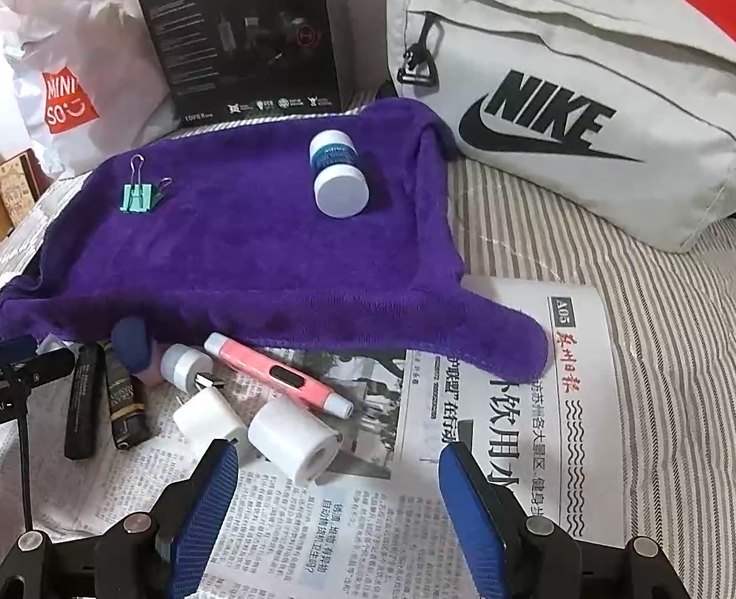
Assess if the surface at (528, 78) is at a larger distance from the camera than the surface at (413, 371).
Answer:
yes
From the white roll at (294, 437), how far is the pink pen at (278, 374)? A rough figure will do. Answer in a sentence.
Answer:
The distance is about 41 mm.
At what distance from the camera does the white roll at (294, 437) appear? A rough figure will do. Tell me briefly.
Answer:
Roughly 147 mm.
Depth to the pink pen at (278, 374), please. A rough figure will do. Tell me briefly.
Answer:
180 mm, roughly.
Which is at a greater distance from the camera, the surface at (613, 420) or the surface at (173, 252)? Answer in a sentence.
Answer:
The surface at (173, 252), it's more distant.
Looking from the camera, how much further away is the surface at (64, 132) than the surface at (284, 333)? A rough figure will do. Answer in a sentence.
Answer:
The gap is 138 mm.
is the surface at (194, 312) further away than 400 mm from cam
Answer:
no
The surface at (613, 420) from the surface at (284, 333), distance? A rough figure will do. Tell me briefly.
Answer:
177 mm or so.
